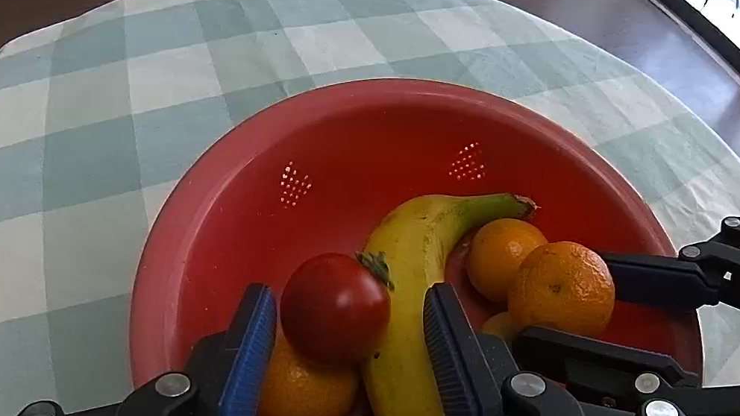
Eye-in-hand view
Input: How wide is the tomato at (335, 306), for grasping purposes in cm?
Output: 3.0 centimetres
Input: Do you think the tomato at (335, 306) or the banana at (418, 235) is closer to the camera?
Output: the tomato
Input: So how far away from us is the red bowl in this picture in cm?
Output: 18.2 centimetres
